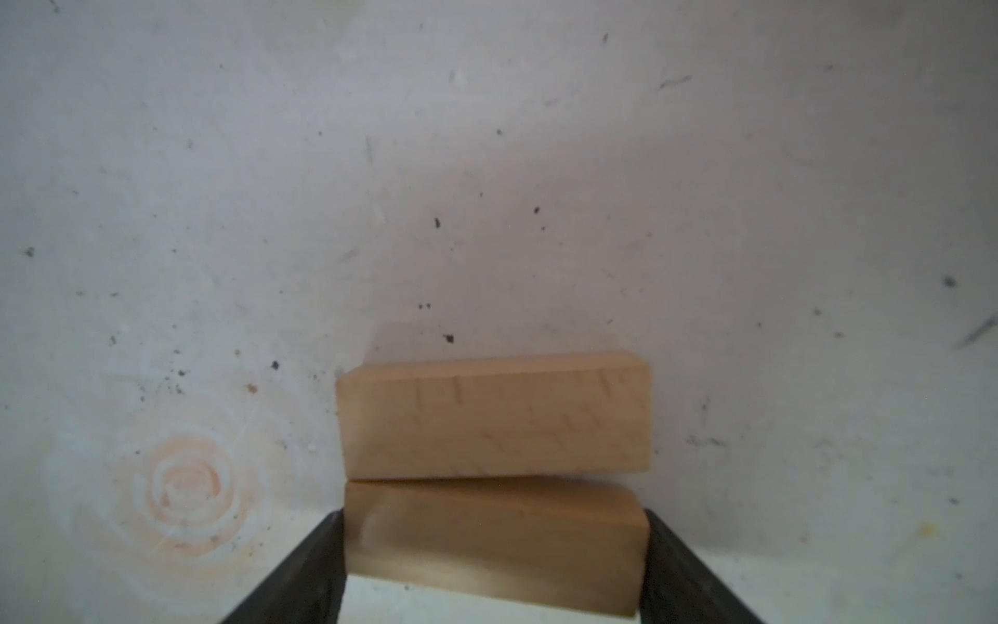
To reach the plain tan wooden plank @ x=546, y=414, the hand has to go right.
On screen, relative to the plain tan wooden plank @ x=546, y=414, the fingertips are lower.
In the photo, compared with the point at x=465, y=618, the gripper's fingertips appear higher.
